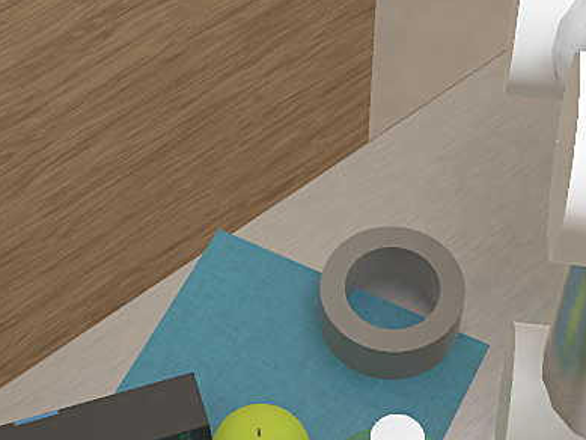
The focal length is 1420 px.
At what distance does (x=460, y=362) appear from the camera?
114.6 centimetres

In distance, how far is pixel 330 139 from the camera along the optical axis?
1987 mm

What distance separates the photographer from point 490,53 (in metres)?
2.489

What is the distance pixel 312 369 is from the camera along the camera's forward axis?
1.144 meters

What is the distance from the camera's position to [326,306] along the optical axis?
1.121 m

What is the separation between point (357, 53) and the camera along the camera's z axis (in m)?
1.875

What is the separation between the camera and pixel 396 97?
96.08 inches

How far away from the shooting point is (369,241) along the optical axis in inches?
45.39
